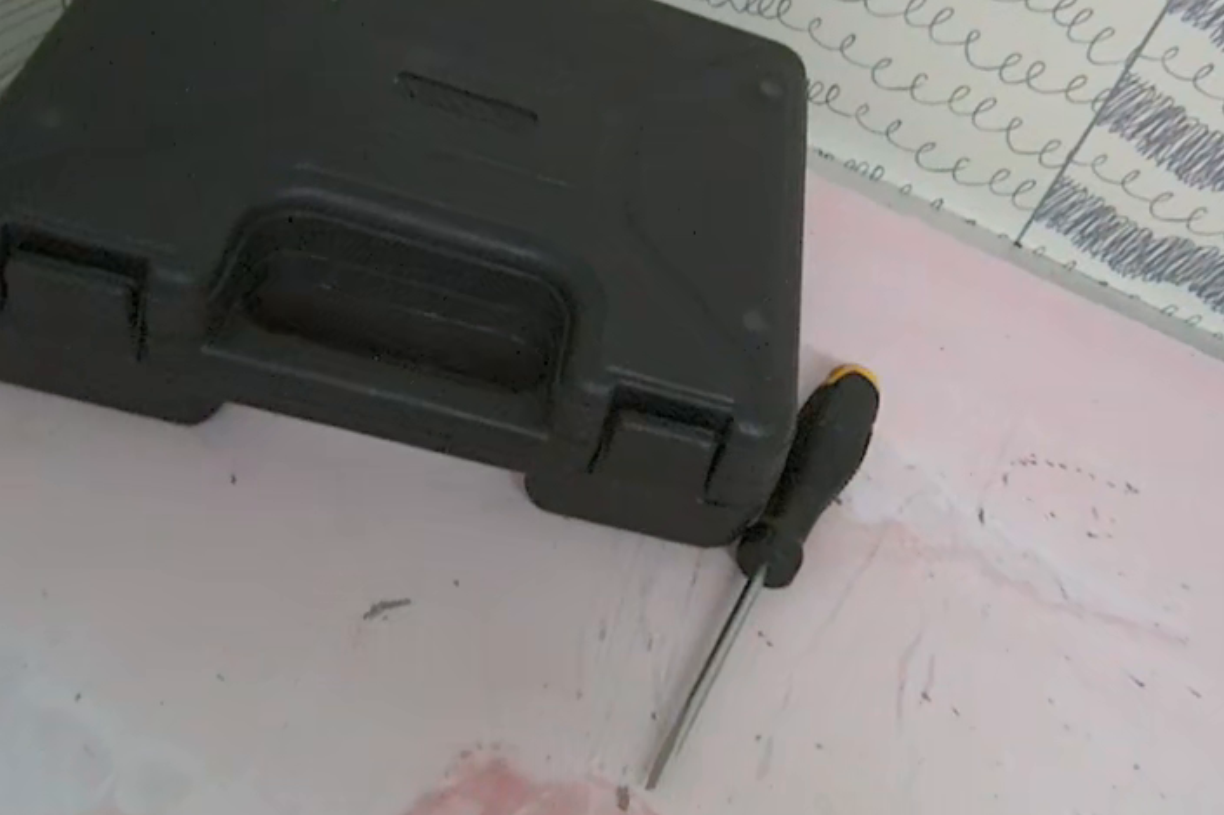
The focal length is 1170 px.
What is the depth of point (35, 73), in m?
0.317
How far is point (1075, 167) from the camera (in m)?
0.528
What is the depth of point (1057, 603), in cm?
41.5
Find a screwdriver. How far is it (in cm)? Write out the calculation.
Position in the image: (831, 437)
Endpoints: (670, 765), (864, 368)
Span in pixels = √((864 - 670)² + (765 - 368)²) = 442 px
Actual span ≈ 14.3 cm
Depth = focal length · actual span / span in pixels = 1170 · 14.3 / 442 = 37.9 cm
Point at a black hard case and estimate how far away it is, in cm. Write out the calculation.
Position in the image: (367, 176)
Endpoints: (7, 91), (799, 284)
Span in pixels = √((799 - 7)² + (284 - 91)²) = 815 px
Actual span ≈ 22.3 cm
Depth = focal length · actual span / span in pixels = 1170 · 22.3 / 815 = 32.0 cm
